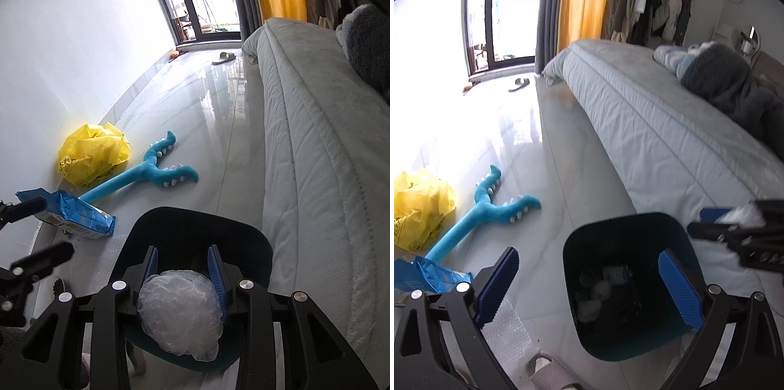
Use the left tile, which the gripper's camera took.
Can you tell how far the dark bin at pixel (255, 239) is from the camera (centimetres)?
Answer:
23.8
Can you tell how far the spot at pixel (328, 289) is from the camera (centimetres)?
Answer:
8.3
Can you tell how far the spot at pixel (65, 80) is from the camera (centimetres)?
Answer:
59.9
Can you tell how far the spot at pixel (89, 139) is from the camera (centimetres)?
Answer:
66.4
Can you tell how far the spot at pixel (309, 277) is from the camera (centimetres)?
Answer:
10.5
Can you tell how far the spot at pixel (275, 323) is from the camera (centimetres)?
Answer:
10.6
